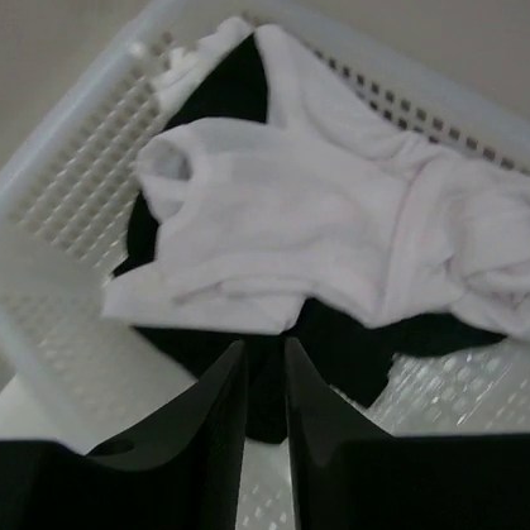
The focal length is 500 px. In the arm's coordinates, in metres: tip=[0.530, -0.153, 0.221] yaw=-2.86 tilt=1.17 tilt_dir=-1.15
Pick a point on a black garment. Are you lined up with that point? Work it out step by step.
Black garment: at (351, 354)
Where the gripper would land if it went straight down: (362, 391)
Error right in the image: about -0.006 m
Error up in the image: about 0.023 m
Image right, in the arm's axes = (cos(yaw), sin(yaw)) = (cos(-2.86), sin(-2.86)) = (-0.961, -0.278)
Image up, in the arm's axes = (-sin(yaw), cos(yaw)) = (0.278, -0.961)
Move = error right * image right + error up * image up = -0.006 * (-0.961, -0.278) + 0.023 * (0.278, -0.961) = (0.012, -0.020) m
Goal = tip + move = (0.530, -0.153) + (0.012, -0.020) = (0.542, -0.173) m
Length of the move = sqrt(0.012^2 + (-0.020)^2) = 0.023 m
Lined up (within 0.02 m)? 0.023 >= 0.02, so no
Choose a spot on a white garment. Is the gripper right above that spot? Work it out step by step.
White garment: at (332, 205)
Where the gripper would land if it went straight down: (362, 391)
Error right in the image: about -0.003 m
Error up in the image: about 0.101 m
Image right, in the arm's axes = (cos(yaw), sin(yaw)) = (cos(-2.86), sin(-2.86)) = (-0.961, -0.278)
Image up, in the arm's axes = (-sin(yaw), cos(yaw)) = (0.278, -0.961)
Move = error right * image right + error up * image up = -0.003 * (-0.961, -0.278) + 0.101 * (0.278, -0.961) = (0.031, -0.096) m
Goal = tip + move = (0.530, -0.153) + (0.031, -0.096) = (0.561, -0.249) m
Length of the move = sqrt(0.031^2 + (-0.096)^2) = 0.101 m
Lined up (within 0.02 m)? 0.101 >= 0.02, so no
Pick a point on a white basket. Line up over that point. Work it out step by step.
White basket: at (36, 249)
Where the gripper would land if it went straight down: (362, 391)
Error right in the image: about -0.204 m
Error up in the image: about 0.096 m
Image right, in the arm's axes = (cos(yaw), sin(yaw)) = (cos(-2.86), sin(-2.86)) = (-0.961, -0.278)
Image up, in the arm's axes = (-sin(yaw), cos(yaw)) = (0.278, -0.961)
Move = error right * image right + error up * image up = -0.204 * (-0.961, -0.278) + 0.096 * (0.278, -0.961) = (0.223, -0.036) m
Goal = tip + move = (0.530, -0.153) + (0.223, -0.036) = (0.753, -0.189) m
Length of the move = sqrt(0.223^2 + (-0.036)^2) = 0.226 m
Lined up already (within 0.02 m)? 0.226 >= 0.02, so no
